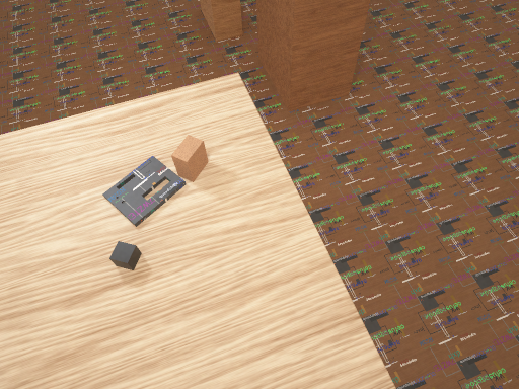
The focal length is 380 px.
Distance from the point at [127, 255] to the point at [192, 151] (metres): 0.248
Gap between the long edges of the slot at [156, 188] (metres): 0.019
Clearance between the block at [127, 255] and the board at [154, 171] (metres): 0.052
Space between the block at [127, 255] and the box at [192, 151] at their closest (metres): 0.192
